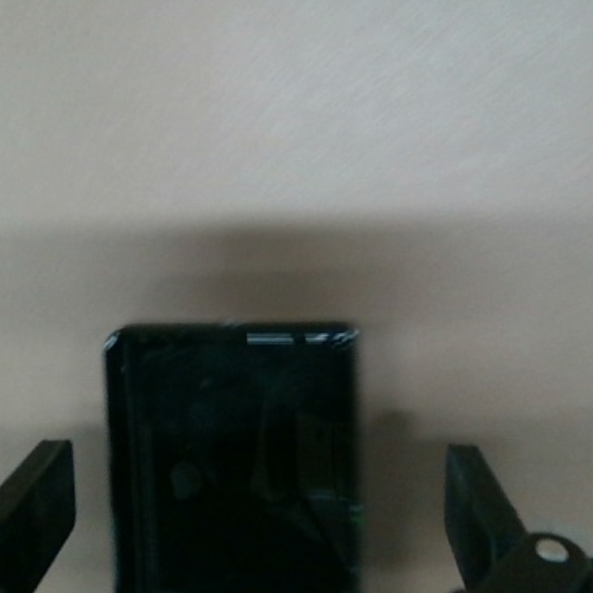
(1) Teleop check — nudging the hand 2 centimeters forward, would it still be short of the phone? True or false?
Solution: False
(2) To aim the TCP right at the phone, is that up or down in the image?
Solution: Down
